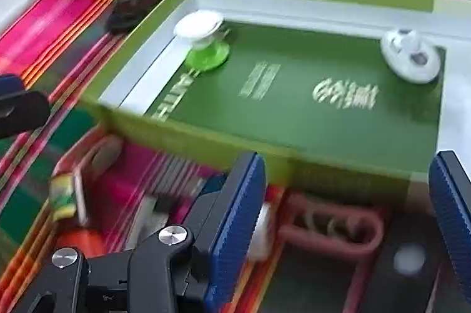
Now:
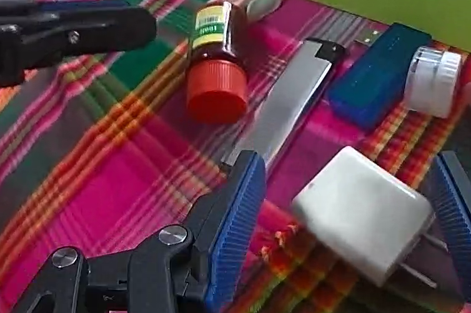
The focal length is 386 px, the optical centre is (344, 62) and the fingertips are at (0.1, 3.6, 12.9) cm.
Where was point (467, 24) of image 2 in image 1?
[277, 166]
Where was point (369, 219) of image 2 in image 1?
out of view
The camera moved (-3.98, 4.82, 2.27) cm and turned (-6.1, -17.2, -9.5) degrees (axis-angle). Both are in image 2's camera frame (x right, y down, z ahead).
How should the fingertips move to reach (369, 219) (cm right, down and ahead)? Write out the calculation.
In image 1: out of view, so can't triangulate
Estimated depth ≈ 11.4 cm
Right of the camera ≈ 0.8 cm
Down from the camera ≈ 4.9 cm
Offset = (right, down, depth) - fingertips = (0.8, 4.9, 11.4) - (0.1, 3.6, 12.9) = (0.7, 1.3, -1.5) cm
Is that point where the fingertips would close? yes
